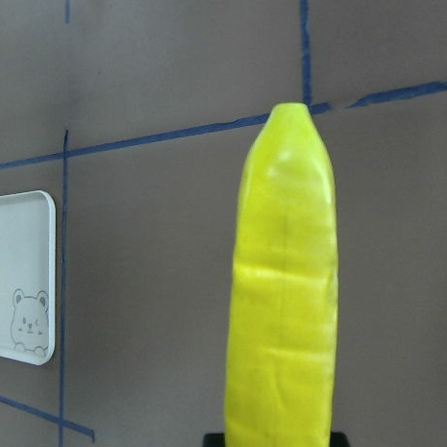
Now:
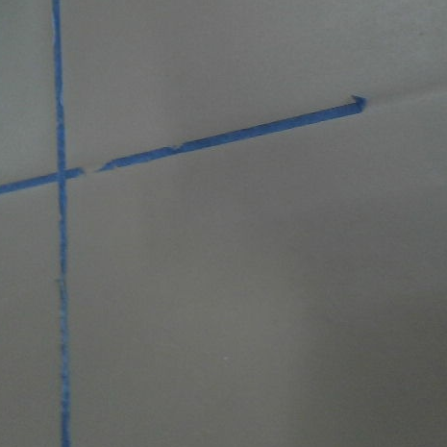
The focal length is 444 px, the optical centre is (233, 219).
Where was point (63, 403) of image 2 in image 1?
hidden
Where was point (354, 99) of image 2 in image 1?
out of view
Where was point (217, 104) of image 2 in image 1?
out of view
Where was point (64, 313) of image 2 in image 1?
hidden
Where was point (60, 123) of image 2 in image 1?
[309, 52]
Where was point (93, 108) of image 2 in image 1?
[350, 34]
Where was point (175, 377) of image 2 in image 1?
[435, 331]
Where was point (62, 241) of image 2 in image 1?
hidden
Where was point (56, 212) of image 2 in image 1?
hidden
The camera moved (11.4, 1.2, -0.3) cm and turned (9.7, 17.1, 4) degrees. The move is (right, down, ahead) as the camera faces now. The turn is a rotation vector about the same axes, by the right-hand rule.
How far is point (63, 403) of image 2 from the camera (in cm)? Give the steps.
Same point in image 1: hidden, so can't triangulate
Estimated depth ≈ 41.9 cm
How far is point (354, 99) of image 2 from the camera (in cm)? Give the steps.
Same point in image 1: out of view, so can't triangulate
Estimated depth ≈ 38.1 cm
